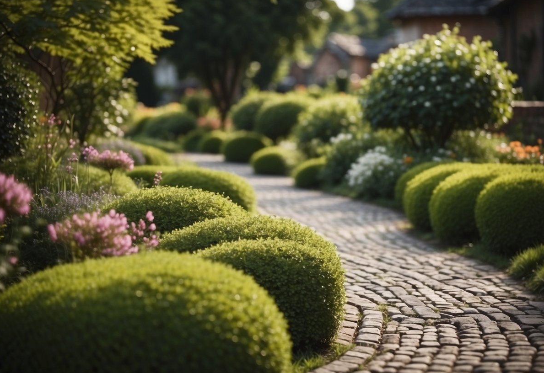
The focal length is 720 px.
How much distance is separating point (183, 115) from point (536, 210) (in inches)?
981

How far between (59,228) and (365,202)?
32.8 ft

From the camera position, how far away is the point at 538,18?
831 inches

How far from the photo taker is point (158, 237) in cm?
593

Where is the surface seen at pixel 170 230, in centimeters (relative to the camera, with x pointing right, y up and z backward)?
(-90, -39, -637)

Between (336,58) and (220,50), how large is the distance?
1376 inches

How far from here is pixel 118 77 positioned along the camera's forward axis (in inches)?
545

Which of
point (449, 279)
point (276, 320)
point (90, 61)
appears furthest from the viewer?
point (90, 61)

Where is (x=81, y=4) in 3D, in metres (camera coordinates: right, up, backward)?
(-2.29, 2.19, -8.61)

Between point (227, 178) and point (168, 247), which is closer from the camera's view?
point (168, 247)

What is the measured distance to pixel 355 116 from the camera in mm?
18376

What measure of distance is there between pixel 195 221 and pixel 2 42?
5062mm

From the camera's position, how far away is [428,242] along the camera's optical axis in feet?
32.4

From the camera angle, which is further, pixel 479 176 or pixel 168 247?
pixel 479 176

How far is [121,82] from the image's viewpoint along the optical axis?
15587 mm

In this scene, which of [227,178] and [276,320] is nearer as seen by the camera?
[276,320]

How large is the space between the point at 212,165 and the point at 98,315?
1807 cm

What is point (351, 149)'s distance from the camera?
16454mm

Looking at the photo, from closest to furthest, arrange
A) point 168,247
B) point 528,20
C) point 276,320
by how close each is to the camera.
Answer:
point 276,320 < point 168,247 < point 528,20

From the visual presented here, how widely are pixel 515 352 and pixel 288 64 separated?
243 feet

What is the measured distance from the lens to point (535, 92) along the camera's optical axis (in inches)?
798

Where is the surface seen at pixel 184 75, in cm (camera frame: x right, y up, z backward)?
(-431, 547, -3535)

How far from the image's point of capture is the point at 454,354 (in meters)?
5.15
